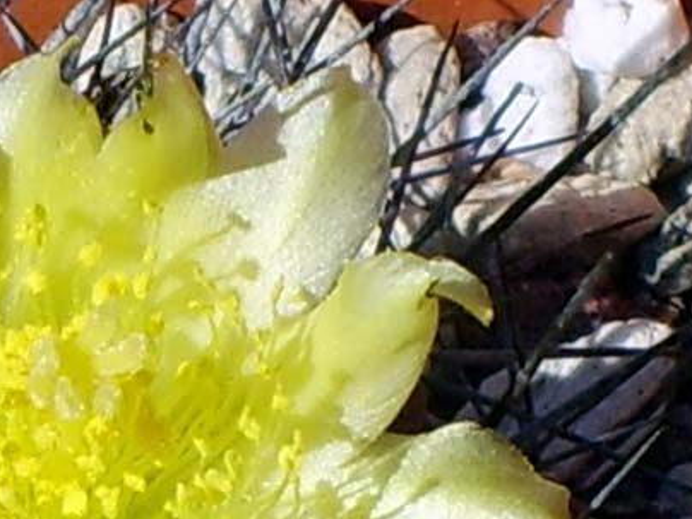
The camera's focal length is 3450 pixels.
[request] How far from the camera would you say the yellow flower @ 69,420 is in centimeters? Tell me briefly.
[reply] Maybe 16.0 cm.
[request] How far is the flower center @ 55,405 located from the yellow petal @ 288,197 in centimeters? Tell me briefly.
[reply] Roughly 1.5 cm.
[request] Judging from the image, how far is the surface at 223,377 from the yellow flower @ 69,420 in centimeters? Tell me briefly.
[reply] They're about 0.9 cm apart.
[request] How far away from the viewer does the flower center @ 55,405 sit in centimeters? Tell me briefly.
[reply] I'd say 16.1 cm.
[request] Camera distance of the yellow petal @ 288,197 in centimeters? Tell me briefly.
[reply] I'd estimate 16.2 cm.
